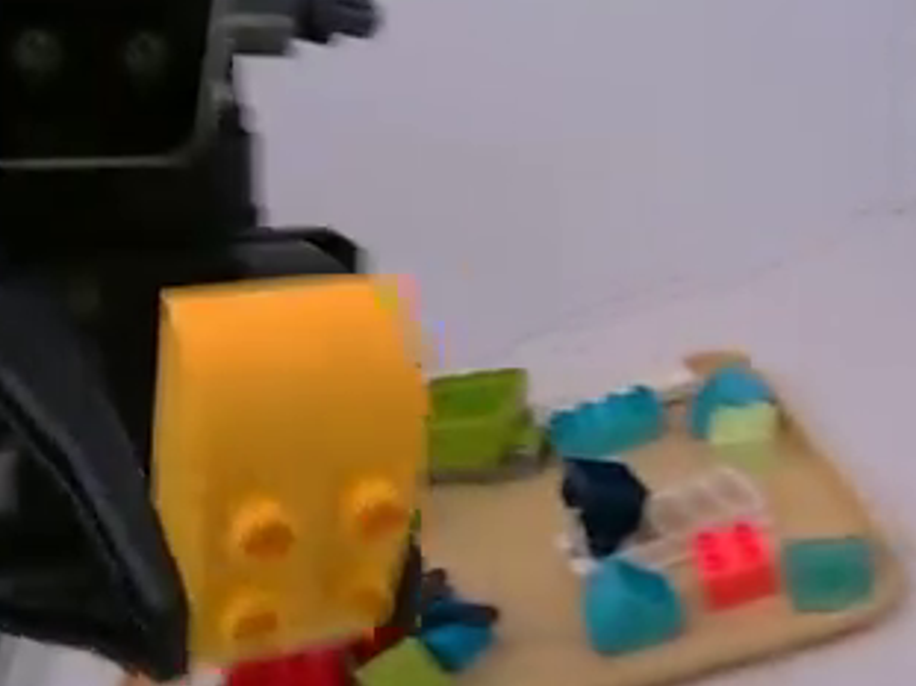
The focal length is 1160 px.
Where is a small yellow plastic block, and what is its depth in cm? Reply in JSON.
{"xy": [293, 387], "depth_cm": 14.6}
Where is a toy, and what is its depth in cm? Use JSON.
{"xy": [631, 607], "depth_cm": 50.0}
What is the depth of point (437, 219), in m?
0.800
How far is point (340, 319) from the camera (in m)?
0.150
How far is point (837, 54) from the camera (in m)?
0.754
